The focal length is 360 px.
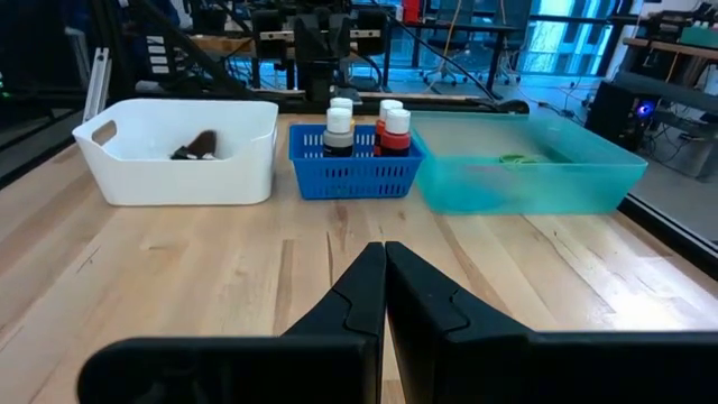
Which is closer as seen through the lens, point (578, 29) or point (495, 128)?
point (495, 128)

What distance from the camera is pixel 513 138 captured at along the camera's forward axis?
56.5 centimetres

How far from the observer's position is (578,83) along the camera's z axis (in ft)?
14.684

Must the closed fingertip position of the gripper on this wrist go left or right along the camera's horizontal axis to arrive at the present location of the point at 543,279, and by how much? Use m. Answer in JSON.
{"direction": "right", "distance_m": 0.157}

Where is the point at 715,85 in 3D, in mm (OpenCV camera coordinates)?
(2556, -816, 2582)

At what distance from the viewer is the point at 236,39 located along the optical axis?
154.5 cm

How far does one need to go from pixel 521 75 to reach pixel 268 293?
510.2 centimetres

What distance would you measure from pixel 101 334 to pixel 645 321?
0.411 metres

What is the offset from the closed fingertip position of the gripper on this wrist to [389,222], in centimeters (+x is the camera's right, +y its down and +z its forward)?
(2.5, 0.6, 28.5)

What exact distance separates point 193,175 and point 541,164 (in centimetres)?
36.6

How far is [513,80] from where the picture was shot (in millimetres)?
4645

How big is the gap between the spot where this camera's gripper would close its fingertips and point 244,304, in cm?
21.0

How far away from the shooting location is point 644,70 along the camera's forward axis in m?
3.112

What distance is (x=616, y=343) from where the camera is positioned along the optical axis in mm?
35

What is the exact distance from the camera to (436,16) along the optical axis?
396.9 cm

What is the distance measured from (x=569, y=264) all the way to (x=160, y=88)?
762 mm

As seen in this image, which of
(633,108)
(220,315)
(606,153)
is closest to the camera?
(220,315)

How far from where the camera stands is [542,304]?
300mm

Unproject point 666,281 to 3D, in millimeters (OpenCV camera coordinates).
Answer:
(288, 75, 335)

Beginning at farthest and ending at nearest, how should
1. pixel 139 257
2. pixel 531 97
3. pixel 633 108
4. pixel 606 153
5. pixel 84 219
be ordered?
pixel 531 97 → pixel 633 108 → pixel 606 153 → pixel 84 219 → pixel 139 257

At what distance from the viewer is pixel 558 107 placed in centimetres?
389.2

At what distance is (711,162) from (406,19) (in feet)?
9.351

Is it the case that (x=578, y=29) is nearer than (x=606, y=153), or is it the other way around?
(x=606, y=153)

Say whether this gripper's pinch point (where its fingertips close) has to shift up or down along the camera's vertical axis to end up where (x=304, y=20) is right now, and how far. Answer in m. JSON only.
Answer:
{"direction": "up", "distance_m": 0.255}

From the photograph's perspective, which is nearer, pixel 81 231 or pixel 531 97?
pixel 81 231

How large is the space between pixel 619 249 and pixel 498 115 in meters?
0.256

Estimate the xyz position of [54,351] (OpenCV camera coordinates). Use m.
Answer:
(-0.199, 0.100, 0.237)
